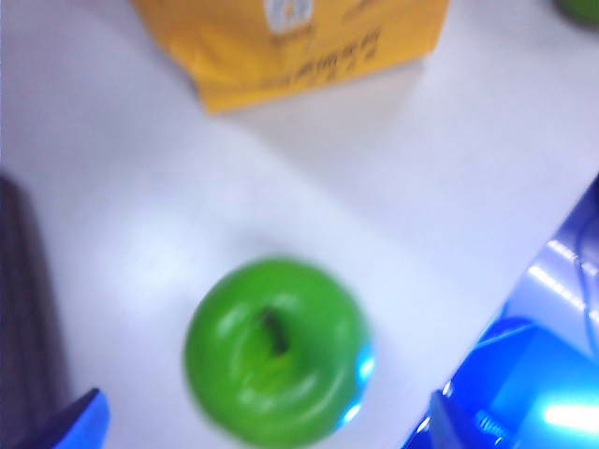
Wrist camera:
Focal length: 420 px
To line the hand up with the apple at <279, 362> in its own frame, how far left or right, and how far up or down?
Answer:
left by 0.2 cm; down by 4.8 cm
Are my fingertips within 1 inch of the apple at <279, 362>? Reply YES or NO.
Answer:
NO
